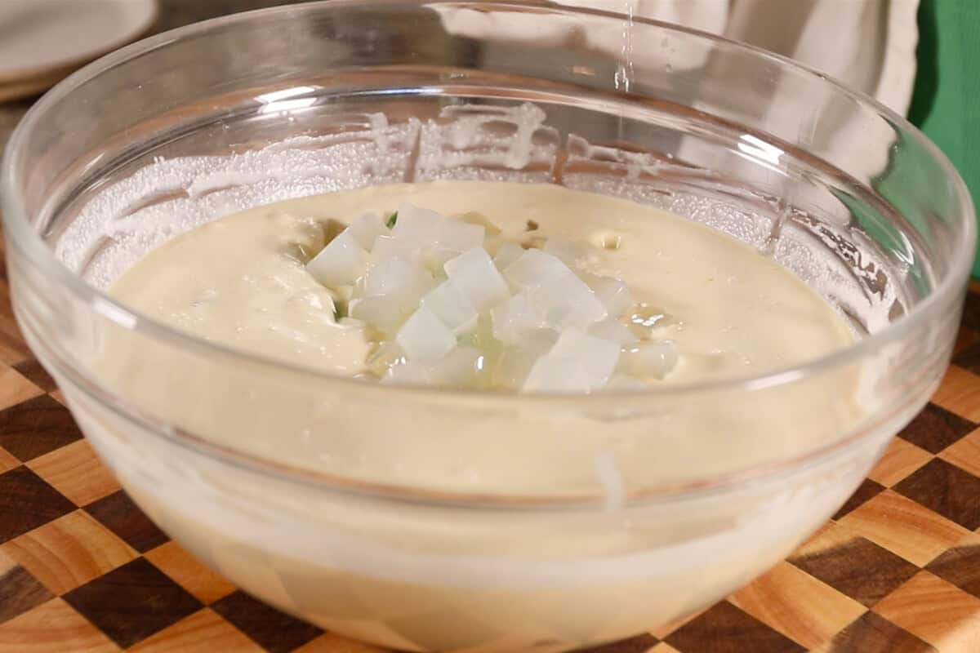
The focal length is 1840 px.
Input: camera distance: the translucent white jelly cube at (567, 304) less than the creamy white mixture at (616, 241)?
Output: Yes.
Input: What is the distance between the camera and the point at (609, 121)?
Output: 58.0 cm.
Input: What depth does the camera see the point at (569, 50) at?
Output: 56.6 cm.
